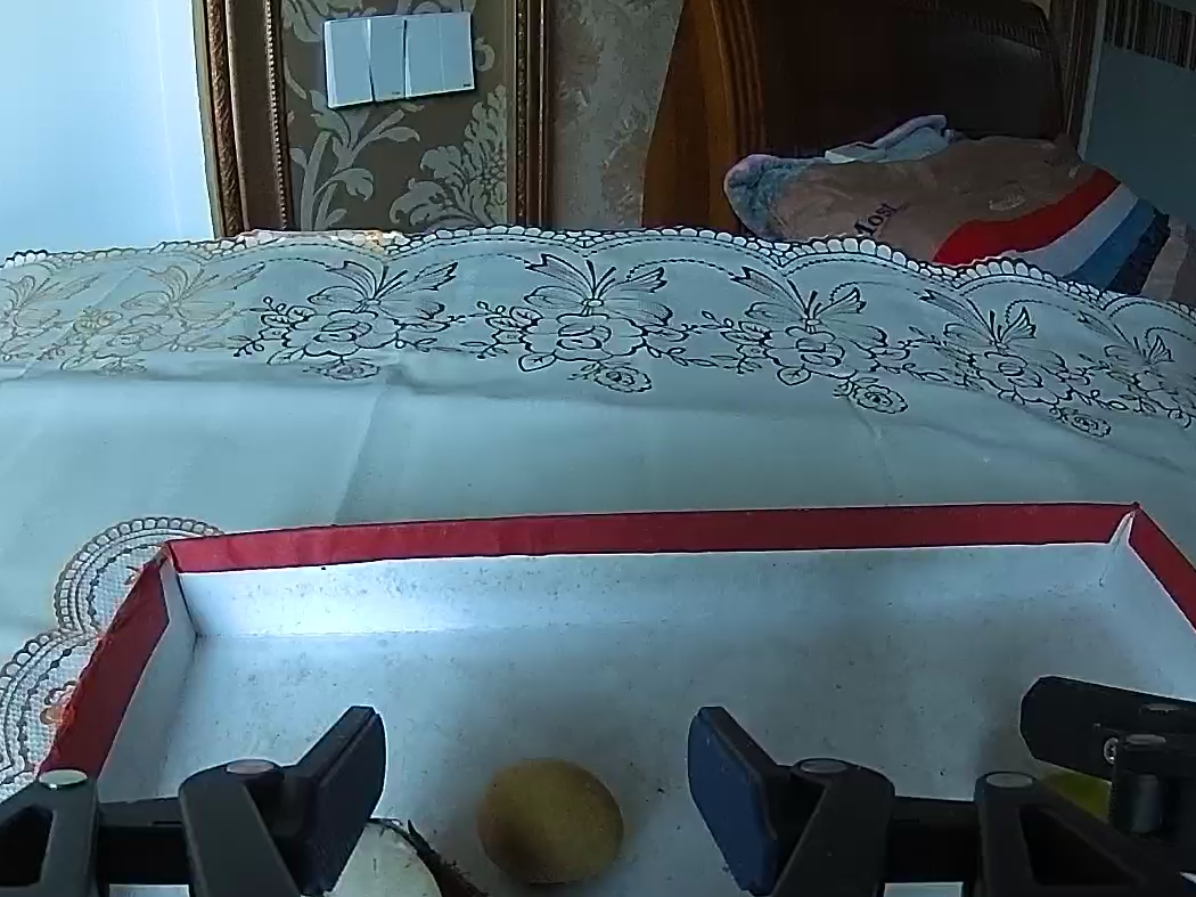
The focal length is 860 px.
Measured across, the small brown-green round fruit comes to 3.1 centimetres.
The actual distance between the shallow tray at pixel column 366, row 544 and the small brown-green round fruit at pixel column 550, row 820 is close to 9.3 centimetres.
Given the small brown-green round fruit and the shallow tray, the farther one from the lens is the shallow tray.
